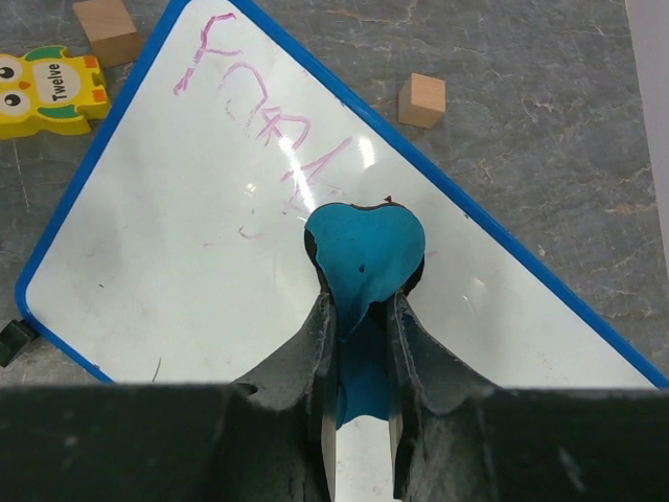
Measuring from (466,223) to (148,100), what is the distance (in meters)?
0.149

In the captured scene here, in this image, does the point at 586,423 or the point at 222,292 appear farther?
the point at 222,292

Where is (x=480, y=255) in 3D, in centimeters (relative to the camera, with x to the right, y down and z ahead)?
(6.2, 0.2, 18.9)

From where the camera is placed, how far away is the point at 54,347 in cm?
28.1

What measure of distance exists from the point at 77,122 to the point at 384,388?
27.1 cm

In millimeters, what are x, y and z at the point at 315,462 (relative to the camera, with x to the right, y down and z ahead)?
(-3, 32, 69)

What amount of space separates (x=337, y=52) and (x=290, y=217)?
232 millimetres

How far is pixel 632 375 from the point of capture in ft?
0.631

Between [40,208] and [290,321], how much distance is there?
0.192 metres

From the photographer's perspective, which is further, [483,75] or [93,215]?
[483,75]

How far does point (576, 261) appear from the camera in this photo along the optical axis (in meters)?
0.389

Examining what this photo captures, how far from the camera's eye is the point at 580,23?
0.464 m

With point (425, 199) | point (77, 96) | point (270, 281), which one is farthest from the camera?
point (77, 96)

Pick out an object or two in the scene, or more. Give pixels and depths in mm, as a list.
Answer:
- blue-and-black eraser [364, 251]: 134 mm
- wooden block [107, 29]: 304 mm
- yellow owl toy [38, 89]: 296 mm

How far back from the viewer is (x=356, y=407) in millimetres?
141

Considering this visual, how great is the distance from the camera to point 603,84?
1.479 ft

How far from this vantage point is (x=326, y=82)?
7.22 inches

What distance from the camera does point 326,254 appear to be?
0.135 meters
